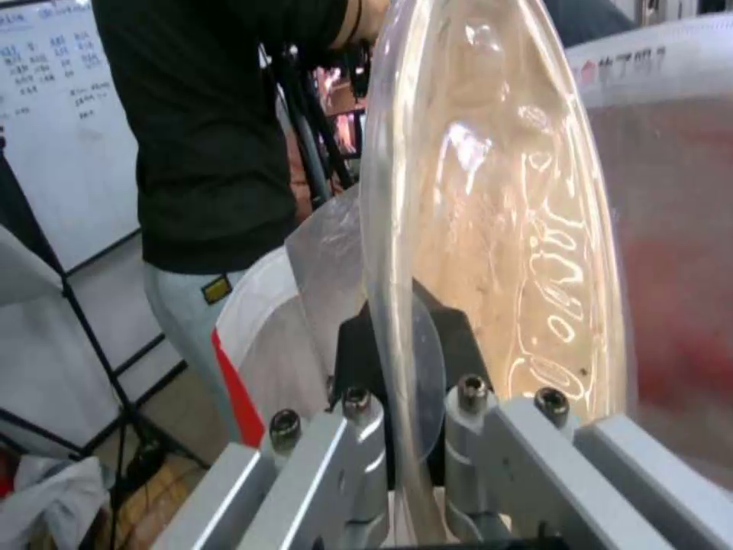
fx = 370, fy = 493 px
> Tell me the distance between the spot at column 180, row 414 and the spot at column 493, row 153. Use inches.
85.1 inches
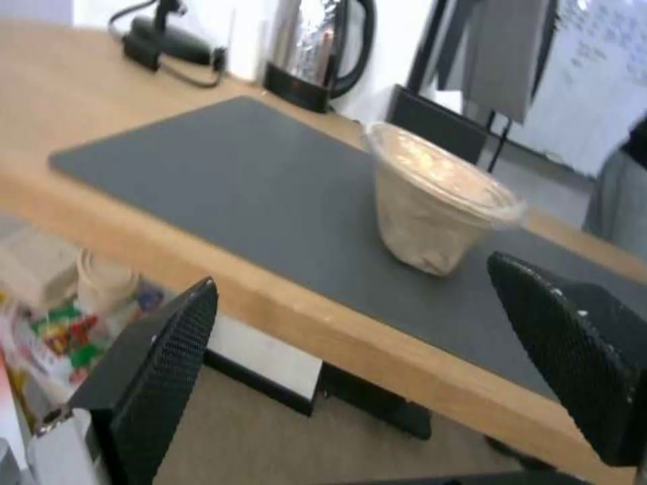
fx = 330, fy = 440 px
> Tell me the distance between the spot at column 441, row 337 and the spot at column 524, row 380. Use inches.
2.4 inches
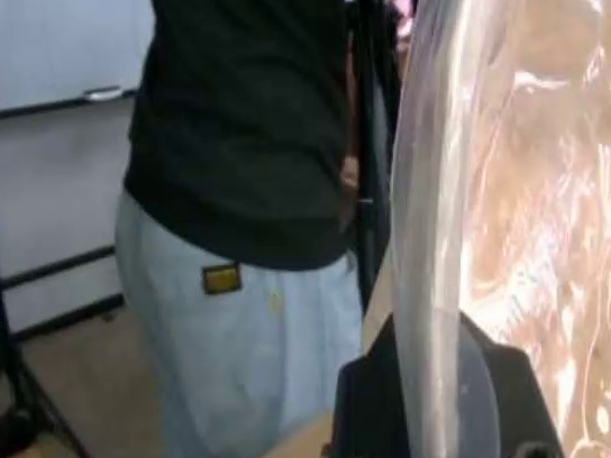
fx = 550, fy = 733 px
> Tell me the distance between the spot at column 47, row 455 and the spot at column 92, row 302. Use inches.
24.2 inches
